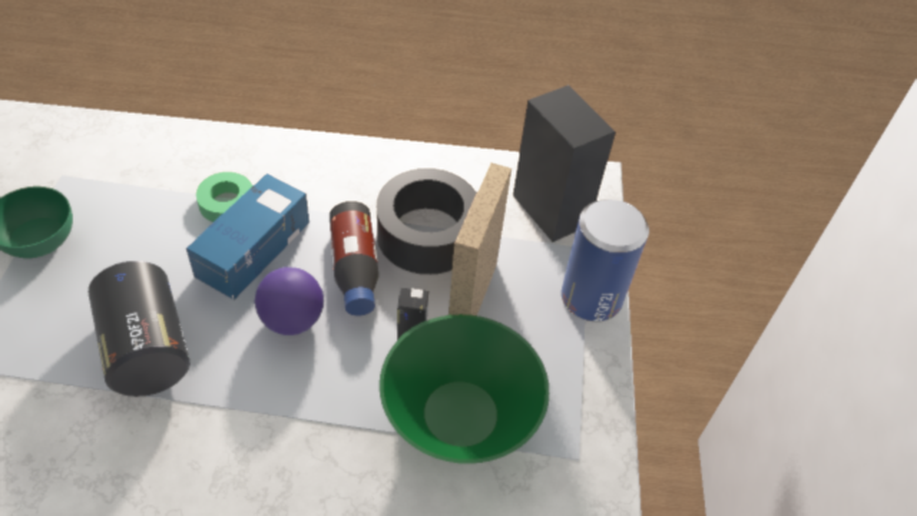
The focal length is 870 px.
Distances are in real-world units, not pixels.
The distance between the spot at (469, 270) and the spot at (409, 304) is 3 inches.
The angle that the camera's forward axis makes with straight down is 39°.
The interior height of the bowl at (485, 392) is 2 inches.
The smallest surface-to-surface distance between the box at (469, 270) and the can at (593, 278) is 3 inches.
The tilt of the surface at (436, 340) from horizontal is 54°.
